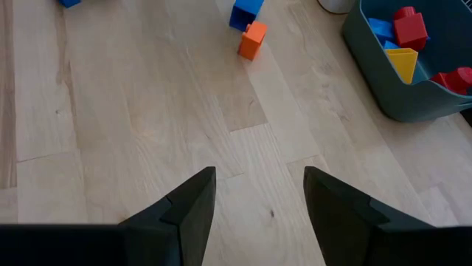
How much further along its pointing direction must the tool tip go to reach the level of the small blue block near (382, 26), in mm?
About 270 millimetres.
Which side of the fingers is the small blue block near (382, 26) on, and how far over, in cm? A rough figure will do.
19 centimetres right or so.
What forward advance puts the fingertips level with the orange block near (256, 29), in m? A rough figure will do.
0.21 metres in the pointing direction.
